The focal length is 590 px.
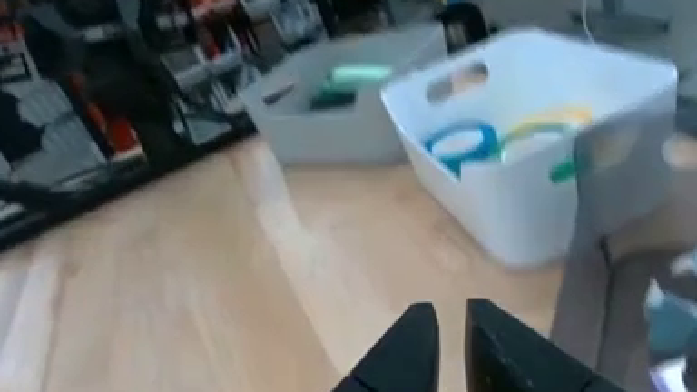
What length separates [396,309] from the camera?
0.358m

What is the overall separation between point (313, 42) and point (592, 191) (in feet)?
7.365

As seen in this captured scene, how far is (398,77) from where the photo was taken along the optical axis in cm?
51.4

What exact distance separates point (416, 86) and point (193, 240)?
0.246 meters

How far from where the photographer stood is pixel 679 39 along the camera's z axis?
2.785 m

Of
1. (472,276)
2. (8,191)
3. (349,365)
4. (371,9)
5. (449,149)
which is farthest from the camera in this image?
(371,9)

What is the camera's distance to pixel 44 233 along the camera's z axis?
71.2 centimetres

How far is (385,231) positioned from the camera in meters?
0.441

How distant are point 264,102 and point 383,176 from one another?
8.30 inches

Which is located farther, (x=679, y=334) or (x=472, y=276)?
(x=472, y=276)

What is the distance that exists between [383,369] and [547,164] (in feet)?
0.868

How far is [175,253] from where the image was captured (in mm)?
534

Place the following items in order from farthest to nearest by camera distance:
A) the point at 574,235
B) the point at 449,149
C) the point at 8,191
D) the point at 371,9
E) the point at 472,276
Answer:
1. the point at 371,9
2. the point at 8,191
3. the point at 449,149
4. the point at 472,276
5. the point at 574,235

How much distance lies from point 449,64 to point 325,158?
0.164m

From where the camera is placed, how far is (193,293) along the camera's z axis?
1.513 ft

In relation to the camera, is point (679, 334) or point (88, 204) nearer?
point (679, 334)

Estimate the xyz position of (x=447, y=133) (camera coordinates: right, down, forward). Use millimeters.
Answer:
(82, -51, 482)

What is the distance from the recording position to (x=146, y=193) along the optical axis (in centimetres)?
70.9

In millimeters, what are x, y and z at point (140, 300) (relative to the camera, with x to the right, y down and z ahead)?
(-167, 85, 482)

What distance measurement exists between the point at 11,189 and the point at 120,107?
155 mm

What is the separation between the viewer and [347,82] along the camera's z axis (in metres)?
0.642

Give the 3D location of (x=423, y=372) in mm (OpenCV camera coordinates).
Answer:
(10, 23, 73)
